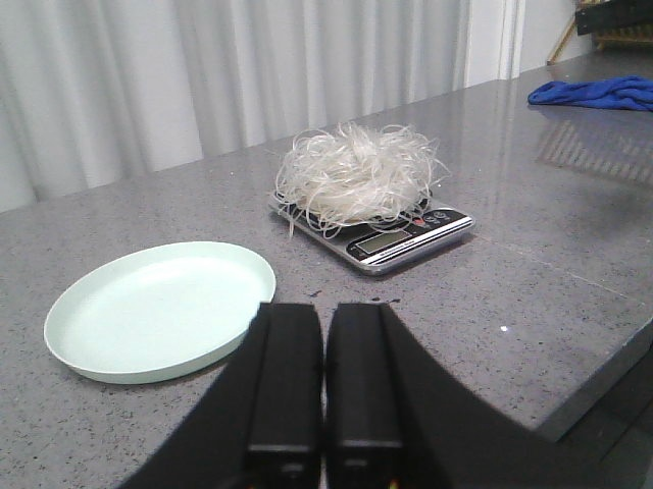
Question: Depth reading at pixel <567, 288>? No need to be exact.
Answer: About 429 millimeters.

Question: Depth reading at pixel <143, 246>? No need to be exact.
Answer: About 554 millimeters.

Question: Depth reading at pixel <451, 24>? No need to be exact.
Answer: About 1087 millimeters.

